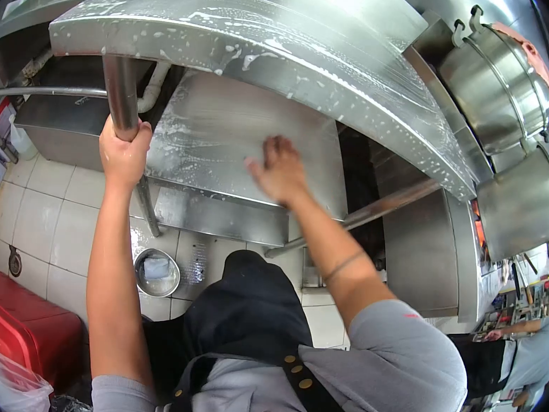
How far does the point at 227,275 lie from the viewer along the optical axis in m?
0.619

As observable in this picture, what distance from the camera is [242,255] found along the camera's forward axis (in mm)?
704

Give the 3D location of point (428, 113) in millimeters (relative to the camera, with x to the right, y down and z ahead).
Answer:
(235, -139, 247)

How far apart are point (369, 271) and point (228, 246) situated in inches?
25.90

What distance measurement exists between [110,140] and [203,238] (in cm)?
72.6

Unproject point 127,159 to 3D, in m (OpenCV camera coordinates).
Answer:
(-0.202, -0.064, 0.245)

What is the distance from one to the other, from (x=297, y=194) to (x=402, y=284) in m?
0.358

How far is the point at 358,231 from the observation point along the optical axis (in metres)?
0.984

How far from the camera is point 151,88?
2.045ft

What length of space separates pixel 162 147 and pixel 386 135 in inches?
16.21

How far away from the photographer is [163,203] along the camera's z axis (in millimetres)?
683

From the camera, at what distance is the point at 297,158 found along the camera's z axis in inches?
19.70

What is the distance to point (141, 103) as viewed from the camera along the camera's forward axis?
0.621 meters

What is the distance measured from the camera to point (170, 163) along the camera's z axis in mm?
399

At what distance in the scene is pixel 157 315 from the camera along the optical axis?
0.720 m

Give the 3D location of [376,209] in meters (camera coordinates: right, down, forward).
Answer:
(0.232, 0.008, 0.458)
